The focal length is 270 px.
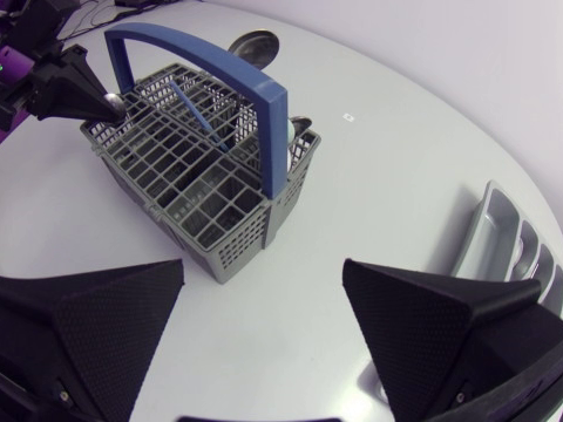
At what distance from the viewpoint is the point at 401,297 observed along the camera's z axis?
0.220 feet

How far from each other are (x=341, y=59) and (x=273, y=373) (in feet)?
2.018

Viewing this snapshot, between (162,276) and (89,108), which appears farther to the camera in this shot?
(89,108)

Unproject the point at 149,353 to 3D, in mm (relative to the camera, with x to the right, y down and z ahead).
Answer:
(-42, 47, 70)

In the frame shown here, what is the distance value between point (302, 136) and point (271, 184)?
75 millimetres

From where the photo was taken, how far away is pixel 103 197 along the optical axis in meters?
0.314

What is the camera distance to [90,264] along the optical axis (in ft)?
0.883

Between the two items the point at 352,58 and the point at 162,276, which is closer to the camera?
the point at 162,276

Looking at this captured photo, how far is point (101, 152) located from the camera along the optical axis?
0.207 meters

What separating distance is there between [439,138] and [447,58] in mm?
219

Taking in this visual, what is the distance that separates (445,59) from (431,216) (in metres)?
0.396

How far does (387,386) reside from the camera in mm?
68

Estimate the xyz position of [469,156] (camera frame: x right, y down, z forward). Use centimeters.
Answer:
(38.2, -10.3, 43.2)

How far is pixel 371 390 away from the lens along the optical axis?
9.38 inches

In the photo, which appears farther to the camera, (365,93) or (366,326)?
(365,93)

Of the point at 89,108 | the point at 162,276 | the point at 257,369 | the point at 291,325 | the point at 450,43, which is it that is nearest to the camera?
the point at 162,276

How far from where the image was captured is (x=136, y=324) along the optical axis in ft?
0.209

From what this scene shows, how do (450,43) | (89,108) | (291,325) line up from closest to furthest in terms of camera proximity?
(89,108) → (291,325) → (450,43)

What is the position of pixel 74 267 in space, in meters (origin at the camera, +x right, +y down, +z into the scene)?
(-0.264, 0.078, 0.262)

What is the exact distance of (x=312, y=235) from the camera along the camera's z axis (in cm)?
32.3

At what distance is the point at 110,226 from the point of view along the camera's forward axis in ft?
0.972

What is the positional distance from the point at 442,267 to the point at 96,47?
0.955m

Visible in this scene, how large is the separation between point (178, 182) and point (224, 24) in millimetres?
629
